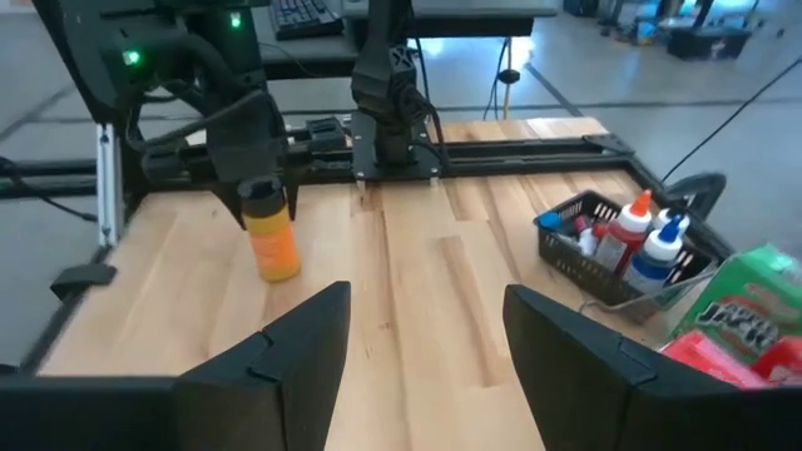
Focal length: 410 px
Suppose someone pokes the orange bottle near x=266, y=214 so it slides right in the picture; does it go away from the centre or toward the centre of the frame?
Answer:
Toward the centre
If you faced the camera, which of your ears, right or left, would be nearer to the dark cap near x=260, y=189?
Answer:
Right
